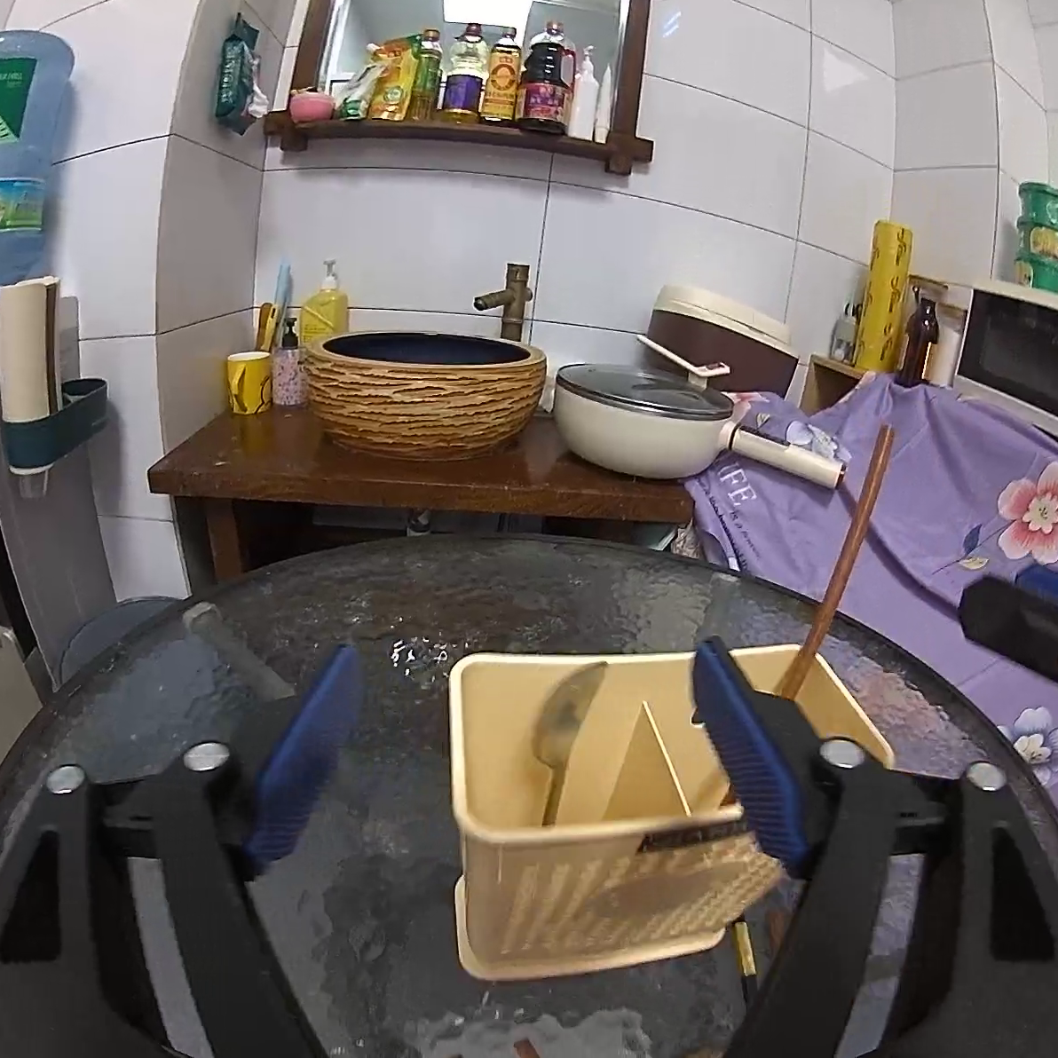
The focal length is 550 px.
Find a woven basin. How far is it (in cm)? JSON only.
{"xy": [392, 394], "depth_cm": 68.0}
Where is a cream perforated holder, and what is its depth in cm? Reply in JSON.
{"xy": [643, 872], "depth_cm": 13.3}
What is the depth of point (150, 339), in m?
0.623
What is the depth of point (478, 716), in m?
0.178
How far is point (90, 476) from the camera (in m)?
0.682
